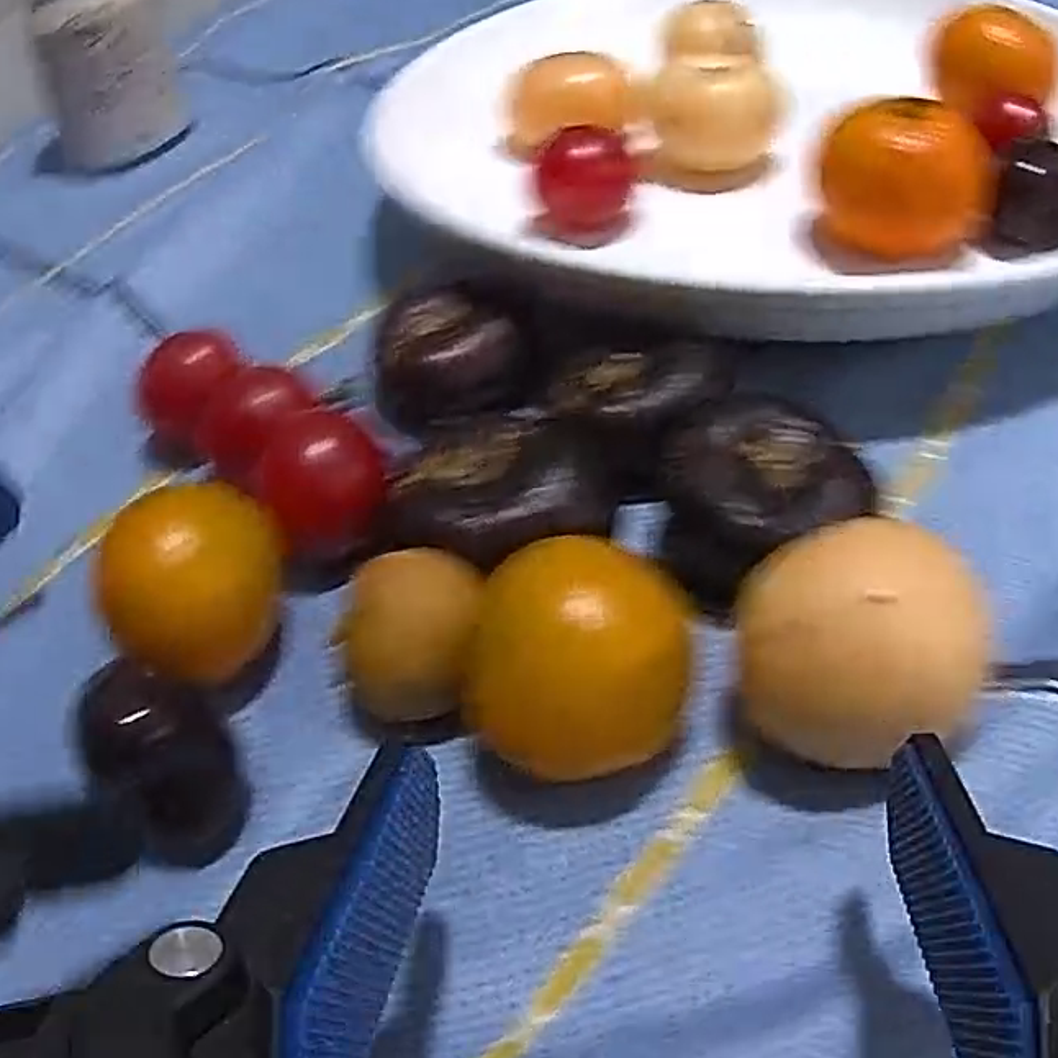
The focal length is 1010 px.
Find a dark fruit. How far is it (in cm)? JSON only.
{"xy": [759, 469], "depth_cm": 18.4}
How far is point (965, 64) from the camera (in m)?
0.292
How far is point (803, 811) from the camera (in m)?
0.154
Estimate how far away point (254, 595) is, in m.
0.170
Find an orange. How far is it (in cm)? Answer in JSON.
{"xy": [185, 578], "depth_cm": 16.1}
